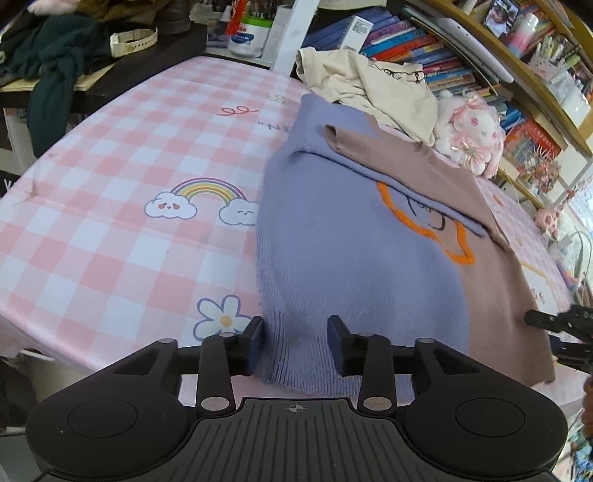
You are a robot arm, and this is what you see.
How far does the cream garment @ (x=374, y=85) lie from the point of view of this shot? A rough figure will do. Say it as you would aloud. Forty-five centimetres
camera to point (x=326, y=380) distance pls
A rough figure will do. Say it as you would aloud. Fourteen centimetres
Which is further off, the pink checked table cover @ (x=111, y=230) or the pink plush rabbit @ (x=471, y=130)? The pink plush rabbit
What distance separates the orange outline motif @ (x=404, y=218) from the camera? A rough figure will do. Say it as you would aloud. Twenty-seven centimetres
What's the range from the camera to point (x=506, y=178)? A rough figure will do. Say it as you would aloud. Fifty-eight centimetres
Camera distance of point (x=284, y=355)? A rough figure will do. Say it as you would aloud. Fourteen centimetres
